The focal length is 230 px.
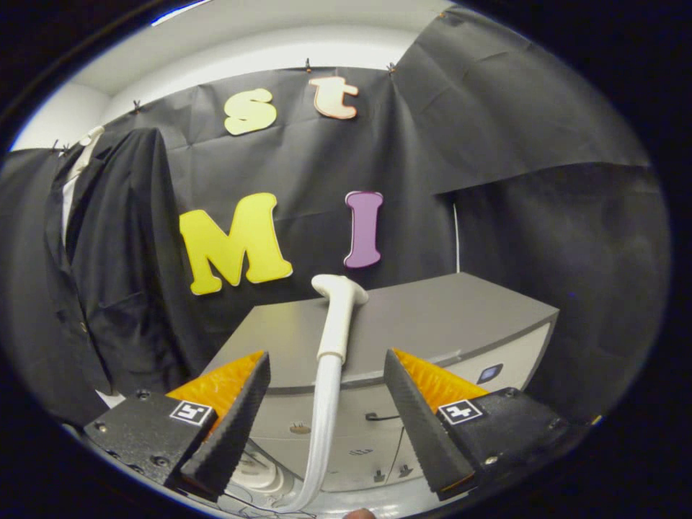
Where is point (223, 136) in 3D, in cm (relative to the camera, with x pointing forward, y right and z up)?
(61.3, -41.8, 49.8)

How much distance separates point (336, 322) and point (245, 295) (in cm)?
52.4

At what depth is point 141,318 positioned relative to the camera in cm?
23.5

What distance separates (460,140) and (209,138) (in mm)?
821

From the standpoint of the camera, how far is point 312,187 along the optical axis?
737mm

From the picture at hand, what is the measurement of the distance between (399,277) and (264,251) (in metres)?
0.512

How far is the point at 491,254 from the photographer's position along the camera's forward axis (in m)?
0.621

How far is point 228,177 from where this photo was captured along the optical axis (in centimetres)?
63.5

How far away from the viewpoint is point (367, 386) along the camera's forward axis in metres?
0.228

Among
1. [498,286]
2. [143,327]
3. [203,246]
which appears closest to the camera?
[143,327]

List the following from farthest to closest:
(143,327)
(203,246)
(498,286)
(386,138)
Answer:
1. (386,138)
2. (203,246)
3. (498,286)
4. (143,327)

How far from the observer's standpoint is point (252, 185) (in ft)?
2.187

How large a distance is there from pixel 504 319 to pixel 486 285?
0.565ft

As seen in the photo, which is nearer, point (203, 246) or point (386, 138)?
point (203, 246)

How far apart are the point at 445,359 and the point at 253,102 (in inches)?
40.13

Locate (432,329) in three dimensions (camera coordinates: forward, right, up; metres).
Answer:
(0.301, 0.124, -0.112)

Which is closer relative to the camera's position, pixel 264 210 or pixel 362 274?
pixel 264 210

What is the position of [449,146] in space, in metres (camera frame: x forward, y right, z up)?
(0.592, 0.331, 0.404)

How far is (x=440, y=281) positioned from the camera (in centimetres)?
52.0

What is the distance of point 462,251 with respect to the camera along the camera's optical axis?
2.519ft

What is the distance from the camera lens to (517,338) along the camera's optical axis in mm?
240

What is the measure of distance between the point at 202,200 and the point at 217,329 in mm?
498

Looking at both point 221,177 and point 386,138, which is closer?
point 221,177
